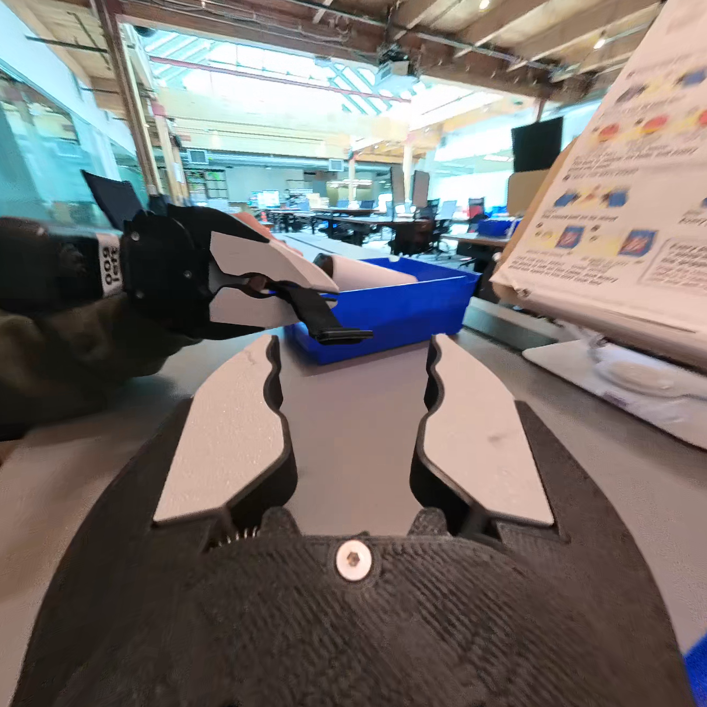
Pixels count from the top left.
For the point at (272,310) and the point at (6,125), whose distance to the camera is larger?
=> The point at (6,125) lies farther out.
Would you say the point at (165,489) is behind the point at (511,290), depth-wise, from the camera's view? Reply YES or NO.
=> NO
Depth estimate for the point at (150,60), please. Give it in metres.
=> The point at (150,60) sits about 4.49 m away.
